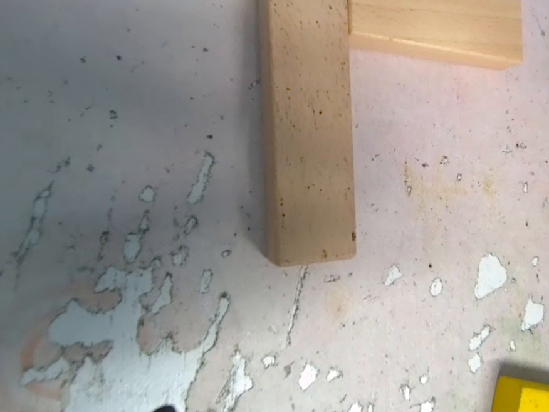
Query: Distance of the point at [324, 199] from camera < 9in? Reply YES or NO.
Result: YES
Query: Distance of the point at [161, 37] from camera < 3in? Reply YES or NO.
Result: NO
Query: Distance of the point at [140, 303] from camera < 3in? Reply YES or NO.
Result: NO
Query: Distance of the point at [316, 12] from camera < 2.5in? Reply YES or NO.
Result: NO
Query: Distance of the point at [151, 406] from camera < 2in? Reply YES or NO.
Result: NO
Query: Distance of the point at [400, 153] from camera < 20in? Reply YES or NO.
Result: YES
